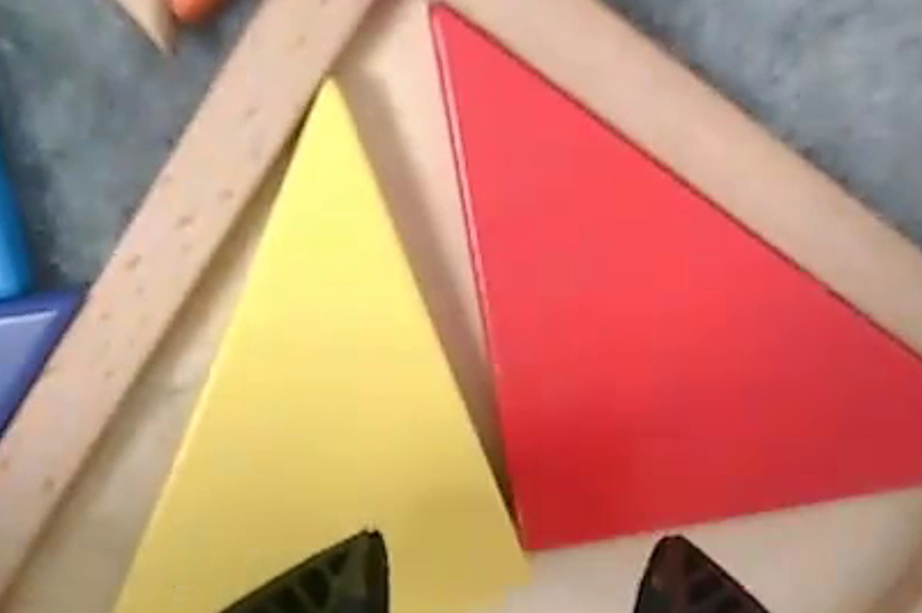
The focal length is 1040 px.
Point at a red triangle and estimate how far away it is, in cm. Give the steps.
Position in the image: (685, 379)
Edge pixels: (521, 531), (744, 229)
Size in pixels = sqrt((744 - 521)^2 + (531 - 229)^2) = 375 px
True size: about 5.1 cm
Distance from the camera = focal length * true size / size in pixels = 1040 * 5.1 / 375 = 14.1 cm
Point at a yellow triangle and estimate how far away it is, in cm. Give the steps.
Position in the image: (330, 429)
Edge pixels: (202, 396), (508, 518)
Size in pixels = sqrt((508 - 202)^2 + (518 - 396)^2) = 329 px
True size: about 4.6 cm
Distance from the camera = focal length * true size / size in pixels = 1040 * 4.6 / 329 = 14.5 cm
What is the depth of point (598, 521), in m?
0.147
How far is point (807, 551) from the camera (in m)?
0.152
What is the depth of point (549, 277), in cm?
13.8
